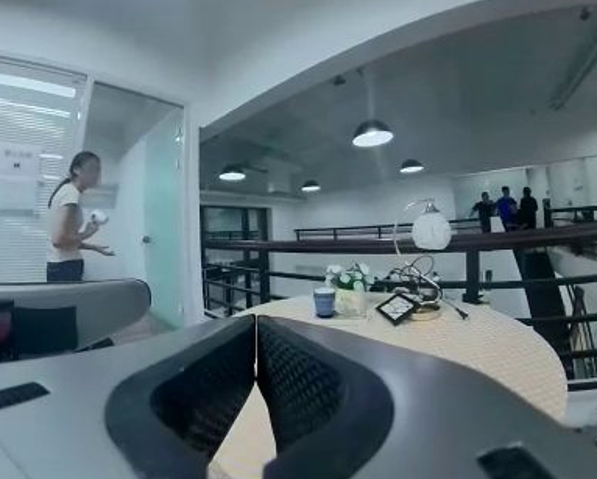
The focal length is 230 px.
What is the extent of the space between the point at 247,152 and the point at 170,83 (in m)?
3.322

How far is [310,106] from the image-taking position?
3.453 m

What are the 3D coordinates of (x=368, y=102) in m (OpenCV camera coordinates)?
(1.204, -2.173, 3.420)

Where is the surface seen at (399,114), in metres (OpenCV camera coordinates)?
(1.895, -2.171, 3.804)

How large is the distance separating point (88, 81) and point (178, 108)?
87.3 centimetres

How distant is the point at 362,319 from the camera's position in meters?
0.788

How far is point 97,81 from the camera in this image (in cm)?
118.3

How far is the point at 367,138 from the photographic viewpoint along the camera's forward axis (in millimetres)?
2768

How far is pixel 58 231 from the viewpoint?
3.581 feet

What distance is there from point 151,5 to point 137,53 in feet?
1.876

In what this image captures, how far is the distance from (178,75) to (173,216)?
1404 mm

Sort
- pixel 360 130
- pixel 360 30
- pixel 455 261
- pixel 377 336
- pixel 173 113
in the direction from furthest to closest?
1. pixel 455 261
2. pixel 360 130
3. pixel 173 113
4. pixel 360 30
5. pixel 377 336

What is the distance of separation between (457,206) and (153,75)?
6164 millimetres

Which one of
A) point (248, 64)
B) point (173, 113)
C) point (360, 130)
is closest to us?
point (248, 64)

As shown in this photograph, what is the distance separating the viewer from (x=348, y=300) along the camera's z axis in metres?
0.927

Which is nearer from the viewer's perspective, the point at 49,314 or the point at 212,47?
the point at 49,314

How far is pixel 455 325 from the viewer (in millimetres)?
685

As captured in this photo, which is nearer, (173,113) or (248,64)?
(248,64)

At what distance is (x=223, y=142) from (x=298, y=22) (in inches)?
146.29

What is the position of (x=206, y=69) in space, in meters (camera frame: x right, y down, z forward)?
(-0.939, -1.806, 1.983)

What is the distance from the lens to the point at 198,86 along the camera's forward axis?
1944 millimetres

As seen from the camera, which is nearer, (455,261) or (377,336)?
(377,336)

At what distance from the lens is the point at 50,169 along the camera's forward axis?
1025 millimetres
